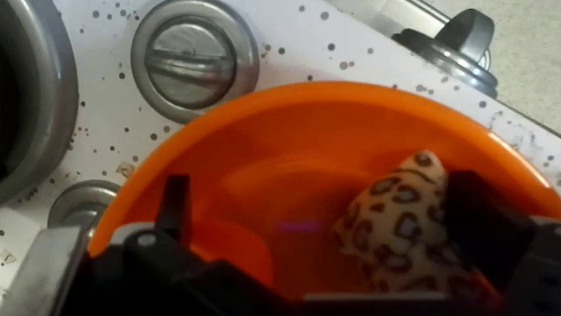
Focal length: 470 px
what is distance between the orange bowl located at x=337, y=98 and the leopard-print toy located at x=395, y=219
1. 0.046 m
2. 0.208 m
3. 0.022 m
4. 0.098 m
1
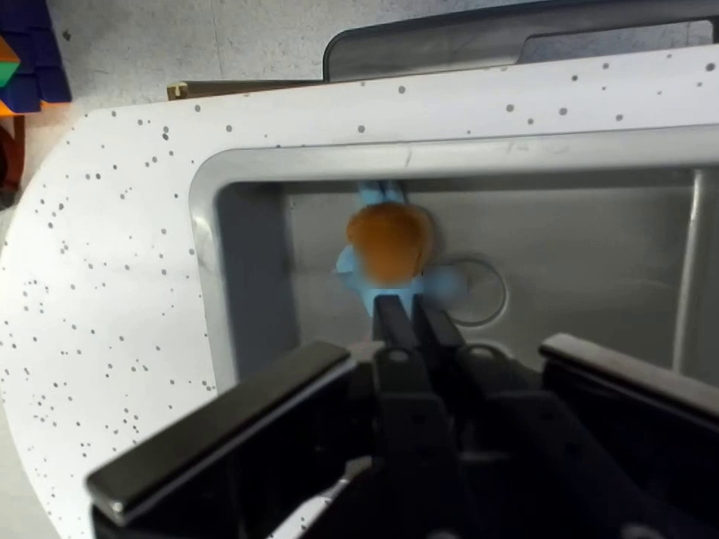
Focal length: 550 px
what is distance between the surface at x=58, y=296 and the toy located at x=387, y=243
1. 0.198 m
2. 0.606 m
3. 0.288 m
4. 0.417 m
1
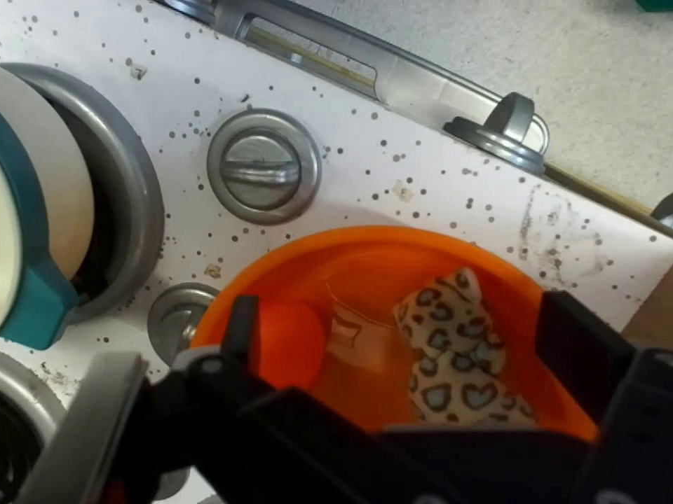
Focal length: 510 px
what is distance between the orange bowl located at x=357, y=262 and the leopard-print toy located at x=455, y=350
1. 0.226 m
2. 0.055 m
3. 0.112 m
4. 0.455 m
2
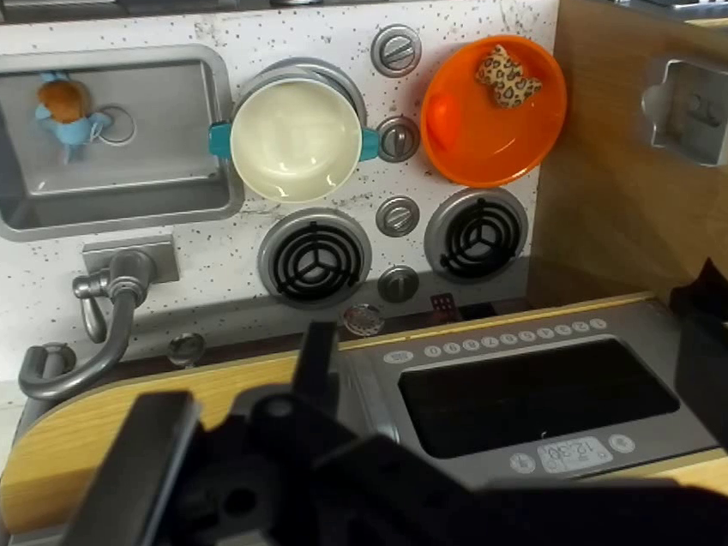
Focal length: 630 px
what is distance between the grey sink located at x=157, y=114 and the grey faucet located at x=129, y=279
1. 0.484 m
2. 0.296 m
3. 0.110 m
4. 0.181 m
4
